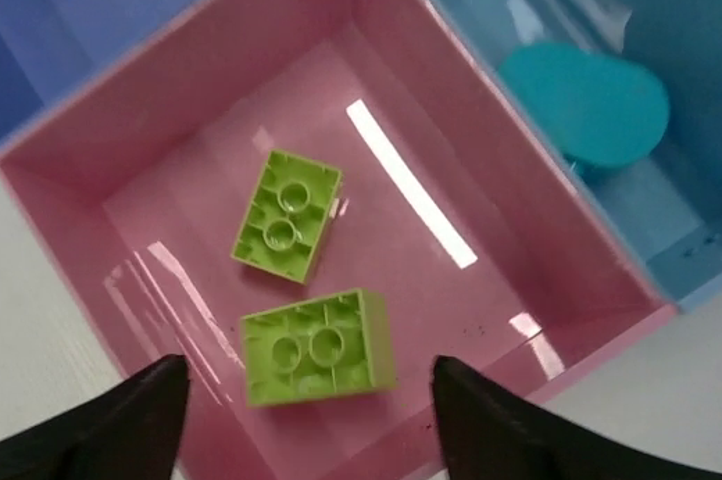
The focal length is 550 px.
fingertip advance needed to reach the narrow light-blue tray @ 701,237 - 64 mm
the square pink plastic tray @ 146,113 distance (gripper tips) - 123 mm
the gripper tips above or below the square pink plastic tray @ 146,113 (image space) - Below
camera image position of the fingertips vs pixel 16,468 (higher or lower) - Higher
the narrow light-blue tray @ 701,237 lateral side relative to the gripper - Right
